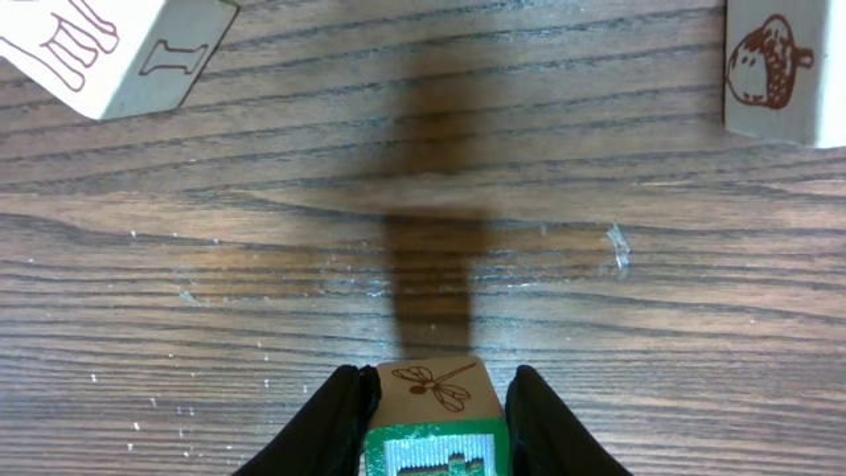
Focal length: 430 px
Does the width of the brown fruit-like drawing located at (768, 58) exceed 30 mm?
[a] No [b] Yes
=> a
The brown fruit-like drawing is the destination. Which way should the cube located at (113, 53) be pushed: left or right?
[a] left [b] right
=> b
